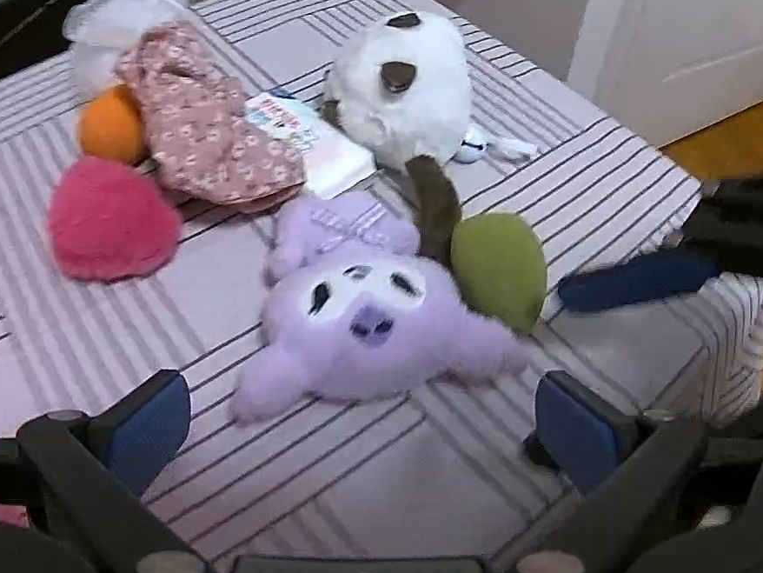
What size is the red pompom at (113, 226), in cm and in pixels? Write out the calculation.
Physical size ≈ 5.3 cm
Edge pixels: (101, 280), (127, 165)
Apparent size = √((127 − 101)² + (280 − 165)²) = 118 px
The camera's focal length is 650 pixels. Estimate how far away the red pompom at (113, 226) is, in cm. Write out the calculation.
Distance from the camera = focal length × physical size ÷ apparent size = 650 × 5.3 ÷ 118 = 29.2 cm
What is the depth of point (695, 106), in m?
1.287
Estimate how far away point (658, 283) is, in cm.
20.8
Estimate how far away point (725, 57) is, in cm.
120.5
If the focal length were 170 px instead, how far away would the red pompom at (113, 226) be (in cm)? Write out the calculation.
Distance from the camera = focal length × physical size ÷ apparent size = 170 × 5.3 ÷ 118 = 7.6 cm
